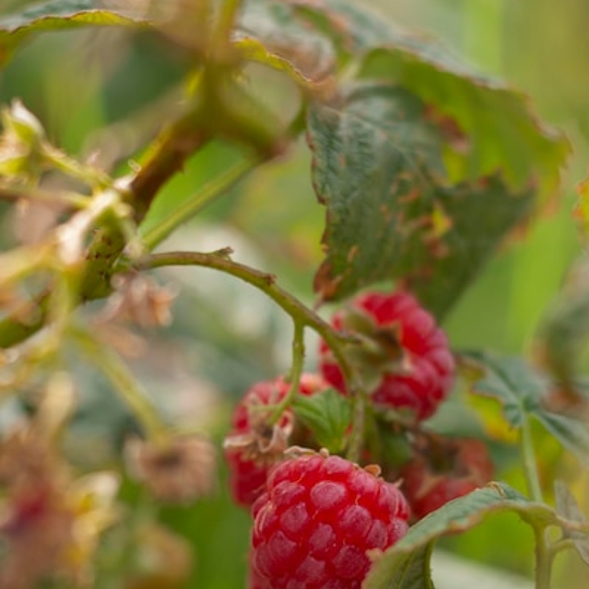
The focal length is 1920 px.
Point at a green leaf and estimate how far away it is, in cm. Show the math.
Pixel: (399, 199)
Edges: (329, 105), (464, 287)
Apparent size = sqrt((464 - 329)^2 + (287 - 105)^2) = 227 px
Physical size: about 3.0 cm
Distance from the camera = focal length * physical size / apparent size = 1920 * 3.0 / 227 = 25.4 cm
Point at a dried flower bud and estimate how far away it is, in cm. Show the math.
Pixel: (174, 467)
Edges: (125, 458), (215, 474)
Apparent size = sqrt((215 - 125)^2 + (474 - 458)^2) = 91 px
Physical size: about 1.4 cm
Distance from the camera = focal length * physical size / apparent size = 1920 * 1.4 / 91 = 29.5 cm
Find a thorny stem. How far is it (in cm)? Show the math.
Pixel: (293, 314)
Edges: (161, 252), (364, 393)
Apparent size = sqrt((364 - 161)^2 + (393 - 252)^2) = 247 px
Physical size: about 2.9 cm
Distance from the camera = focal length * physical size / apparent size = 1920 * 2.9 / 247 = 22.5 cm
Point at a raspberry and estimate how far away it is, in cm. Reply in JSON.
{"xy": [323, 530], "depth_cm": 21.7}
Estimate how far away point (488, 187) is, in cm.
27.2
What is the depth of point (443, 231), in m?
0.267
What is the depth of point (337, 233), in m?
0.236
